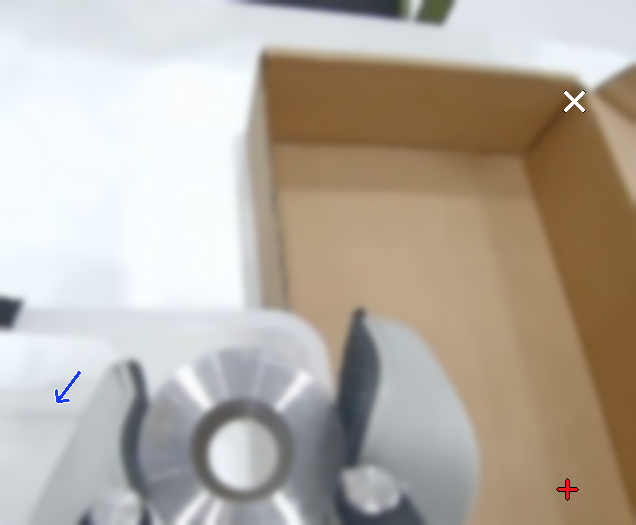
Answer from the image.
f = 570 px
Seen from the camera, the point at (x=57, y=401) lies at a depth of 10.2 inches.
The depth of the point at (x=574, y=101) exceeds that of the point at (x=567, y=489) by 3.6 inches.
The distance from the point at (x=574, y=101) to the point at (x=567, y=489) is 9.8 inches.
